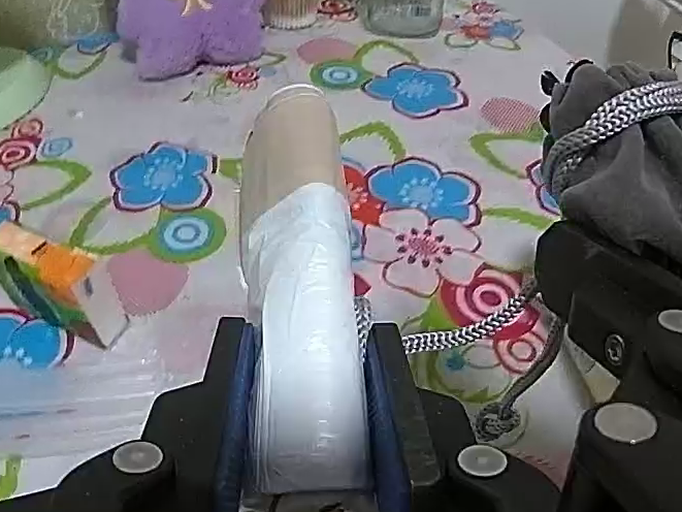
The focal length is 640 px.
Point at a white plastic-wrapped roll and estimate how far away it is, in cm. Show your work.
Position in the image: (300, 310)
Edge pixels: (248, 303), (354, 300)
Apparent size = sqrt((354 - 248)**2 + (303 - 300)**2) = 106 px
True size ~ 2.0 cm
Depth = focal length * true size / apparent size = 640 * 2.0 / 106 = 12.1 cm
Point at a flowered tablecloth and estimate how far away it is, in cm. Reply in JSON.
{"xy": [130, 176], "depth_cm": 43.7}
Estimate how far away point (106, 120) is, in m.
0.501
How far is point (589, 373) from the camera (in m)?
0.264
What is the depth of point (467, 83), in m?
0.527
